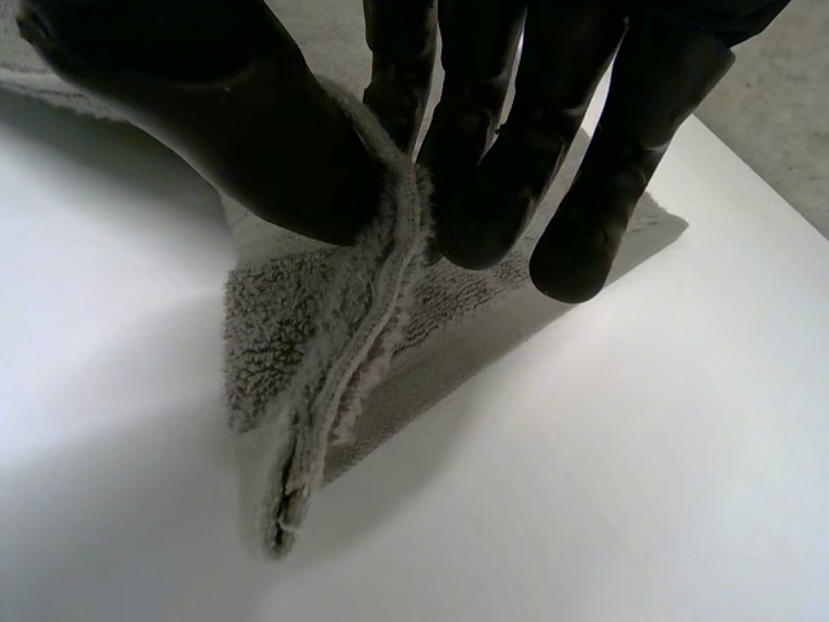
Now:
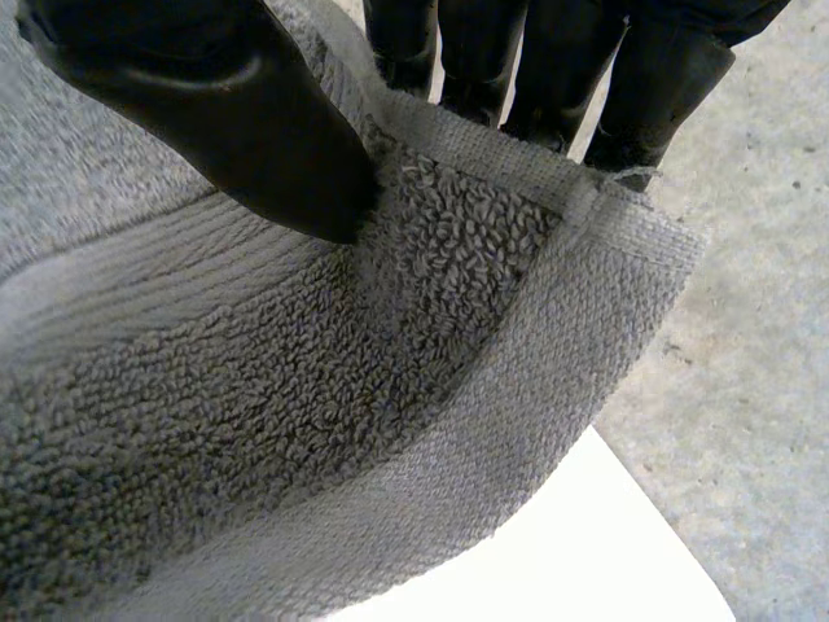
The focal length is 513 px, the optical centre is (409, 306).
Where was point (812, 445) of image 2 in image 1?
out of view
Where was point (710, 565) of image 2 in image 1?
out of view
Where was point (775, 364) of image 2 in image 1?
out of view
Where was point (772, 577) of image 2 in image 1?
out of view
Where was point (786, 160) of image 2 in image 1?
out of view
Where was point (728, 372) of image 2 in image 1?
out of view
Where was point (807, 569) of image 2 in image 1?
out of view
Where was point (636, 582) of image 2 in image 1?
out of view
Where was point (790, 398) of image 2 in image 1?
out of view
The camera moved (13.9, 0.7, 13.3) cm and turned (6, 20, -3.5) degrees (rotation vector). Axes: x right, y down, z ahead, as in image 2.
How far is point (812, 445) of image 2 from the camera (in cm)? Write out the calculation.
Same point in image 1: out of view, so can't triangulate
Depth ≈ 42.3 cm
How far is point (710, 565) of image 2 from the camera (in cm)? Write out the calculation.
Same point in image 1: out of view, so can't triangulate
Depth ≈ 47.3 cm
